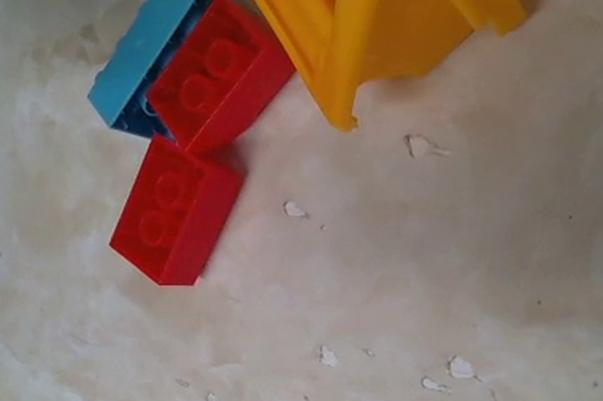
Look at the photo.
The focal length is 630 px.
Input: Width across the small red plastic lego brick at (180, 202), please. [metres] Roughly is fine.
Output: 0.04 metres.
